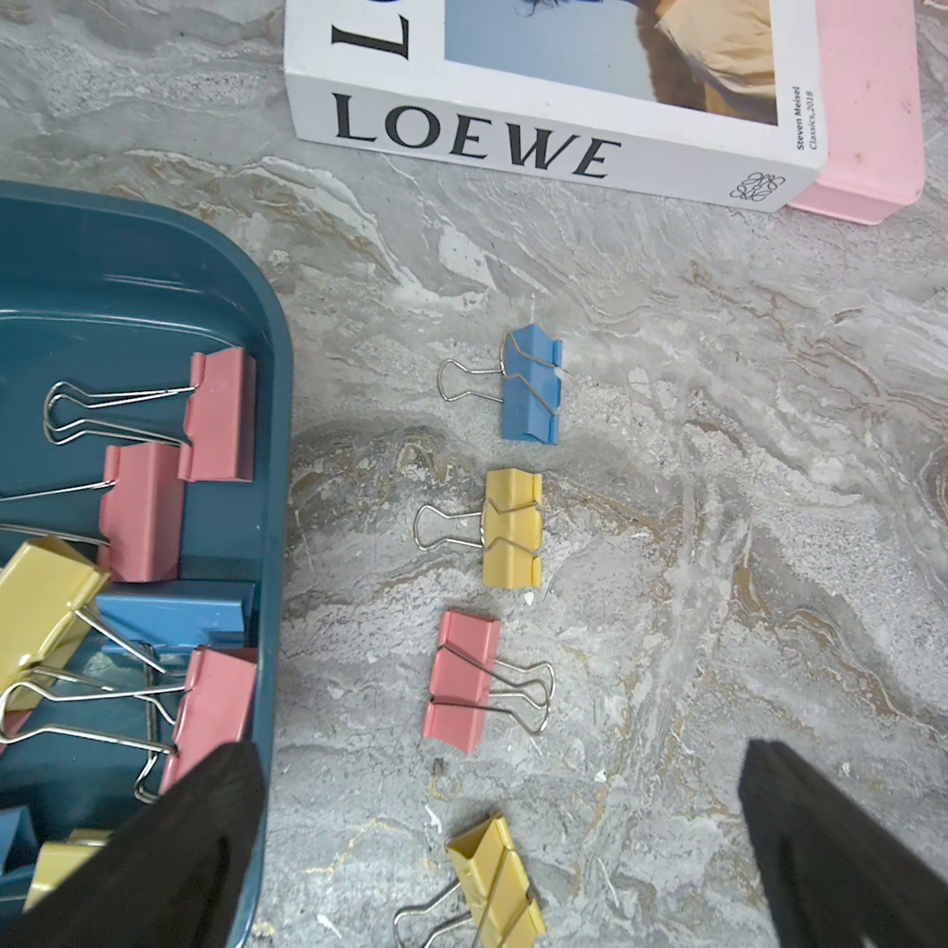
As the camera sees it, are both 'the gripper isn't left of the yellow clip at pixel <23, 626>' and 'the yellow clip at pixel <23, 626> isn't right of the gripper' true? yes
Moving the pink clip at pixel <223, 373> the greatest distance sideways to touch a side border, which border, left or right, would it touch? right
Sliding the pink clip at pixel <223, 373> away from the yellow clip at pixel <23, 626>? Push it left or right, as the camera sees it? right
